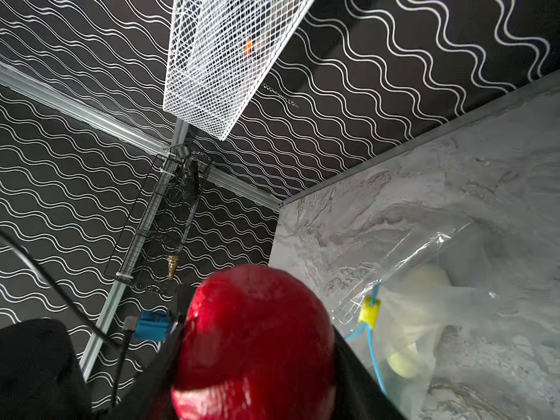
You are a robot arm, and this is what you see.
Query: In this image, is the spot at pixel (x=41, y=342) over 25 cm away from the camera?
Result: No.
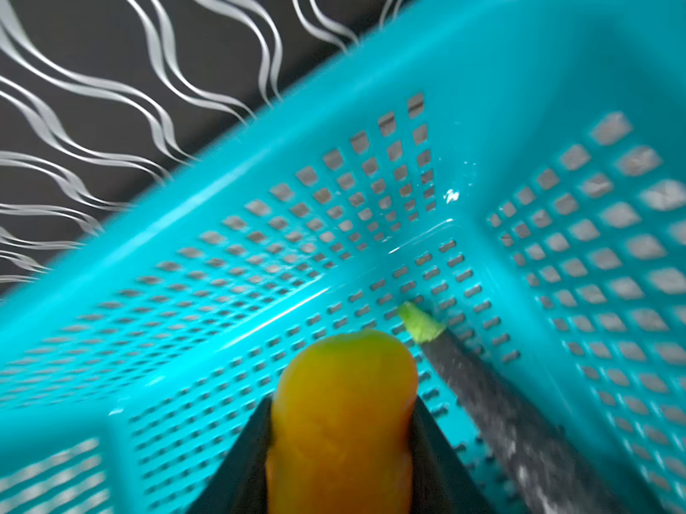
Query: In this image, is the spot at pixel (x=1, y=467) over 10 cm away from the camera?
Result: Yes.
